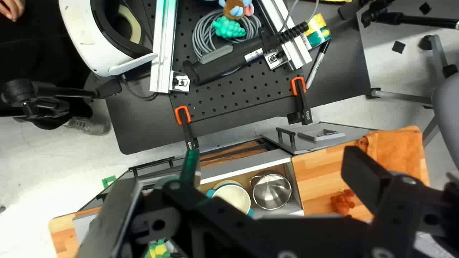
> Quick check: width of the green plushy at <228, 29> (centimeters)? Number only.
4.0
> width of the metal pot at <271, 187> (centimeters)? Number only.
12.4
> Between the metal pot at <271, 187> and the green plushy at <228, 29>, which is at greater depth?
metal pot
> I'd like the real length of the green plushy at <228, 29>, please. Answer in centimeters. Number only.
7.4
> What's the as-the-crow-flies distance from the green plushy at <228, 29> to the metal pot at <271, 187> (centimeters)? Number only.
51.1
